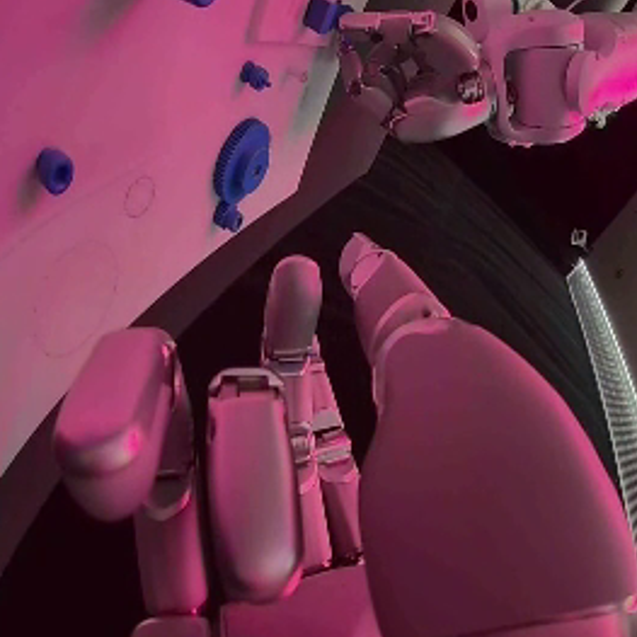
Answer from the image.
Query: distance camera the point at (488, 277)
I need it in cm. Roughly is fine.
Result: Roughly 165 centimeters.
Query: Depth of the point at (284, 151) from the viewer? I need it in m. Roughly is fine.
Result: 0.34 meters from the camera.
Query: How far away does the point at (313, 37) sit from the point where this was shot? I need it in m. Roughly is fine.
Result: Roughly 0.24 meters from the viewpoint.
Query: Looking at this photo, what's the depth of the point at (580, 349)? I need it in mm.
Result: Maybe 1794 millimeters.
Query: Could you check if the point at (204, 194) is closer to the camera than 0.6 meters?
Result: yes
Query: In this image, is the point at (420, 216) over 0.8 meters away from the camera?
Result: yes
